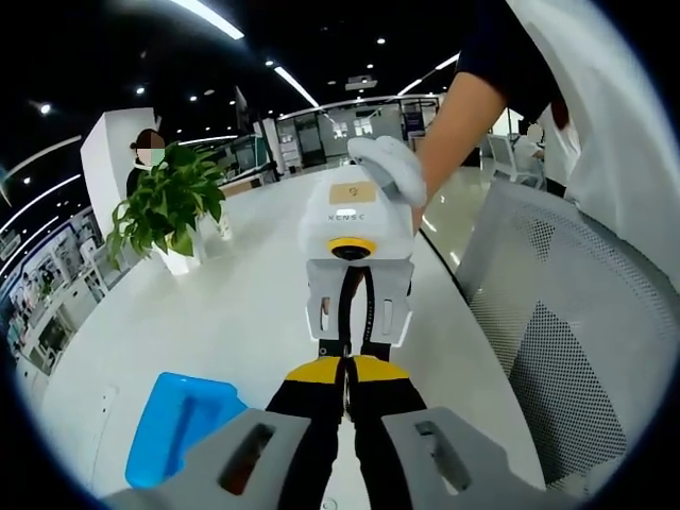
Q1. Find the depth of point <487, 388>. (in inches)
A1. Depth: 6.2 in.

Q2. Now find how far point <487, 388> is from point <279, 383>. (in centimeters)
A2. Approximately 22.0 cm.

